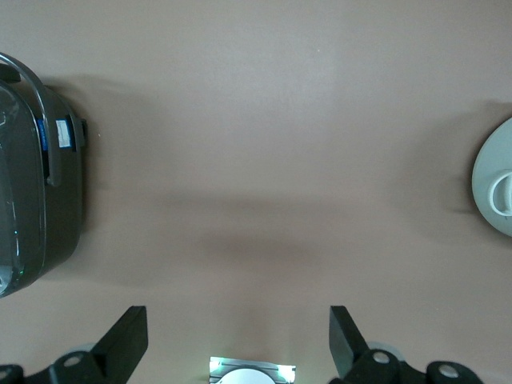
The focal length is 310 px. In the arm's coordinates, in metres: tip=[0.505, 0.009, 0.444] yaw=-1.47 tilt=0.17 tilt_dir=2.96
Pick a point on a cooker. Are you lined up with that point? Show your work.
Cooker: pixel (36, 184)
Going straight down, the gripper lands at: (263, 169)
Error right in the image ≈ -0.336 m
Error up in the image ≈ 0.011 m, ignoring height (the point only appears below the landing spot because of the viewpoint)
Image right, in the arm's axes = (cos(yaw), sin(yaw)) = (cos(-1.47), sin(-1.47)) = (0.101, -0.995)
Image up, in the arm's axes = (-sin(yaw), cos(yaw)) = (0.995, 0.101)
Move = error right * image right + error up * image up = -0.336 * (0.101, -0.995) + 0.011 * (0.995, 0.101) = (-0.023, 0.335) m
Target = tip + move = (0.505, 0.009) + (-0.023, 0.335) = (0.482, 0.344) m
Length of the move = sqrt((-0.023)^2 + 0.335^2) = 0.336 m
Lined up (within 0.02 m)? 0.336 >= 0.02, so no
